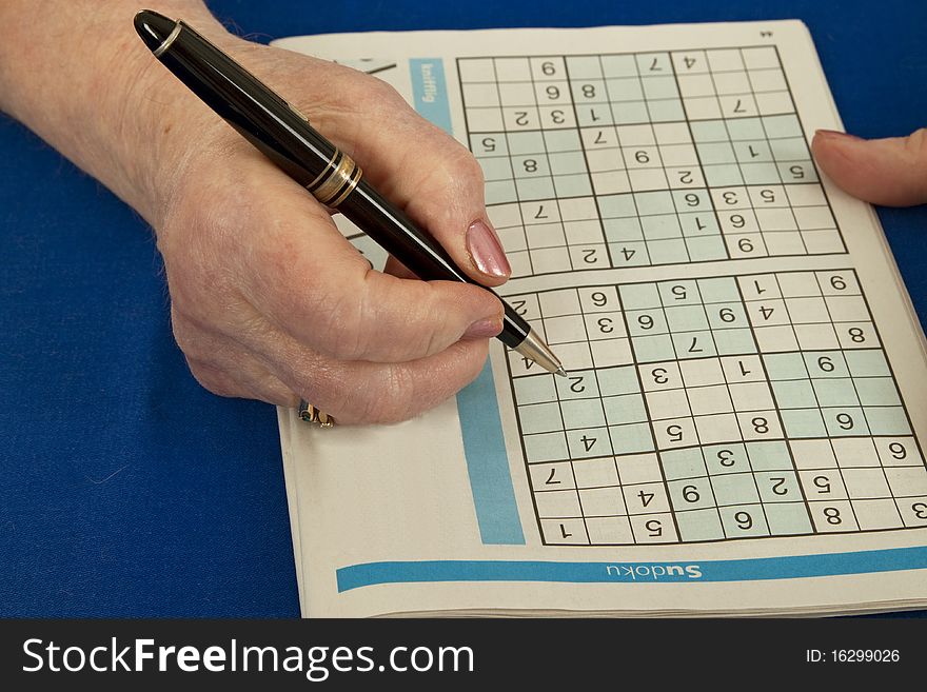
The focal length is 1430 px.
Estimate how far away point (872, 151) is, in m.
0.43
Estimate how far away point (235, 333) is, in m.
0.37
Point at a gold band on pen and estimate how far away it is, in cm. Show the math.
Position in the image: (336, 180)
Opposite edges: (319, 200), (353, 159)
Apparent size = √((353 - 319)² + (200 - 159)²) = 53 px
Actual size ≈ 1.3 cm
Distance from the camera = focal length · actual size / apparent size = 1430 · 1.3 / 53 = 35.1 cm
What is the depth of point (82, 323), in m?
0.42
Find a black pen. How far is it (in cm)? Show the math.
Position in the image: (312, 161)
Opposite edges: (138, 13), (565, 373)
Apparent size = √((565 - 138)² + (373 - 13)²) = 559 px
Actual size ≈ 13.4 cm
Distance from the camera = focal length · actual size / apparent size = 1430 · 13.4 / 559 = 34.3 cm
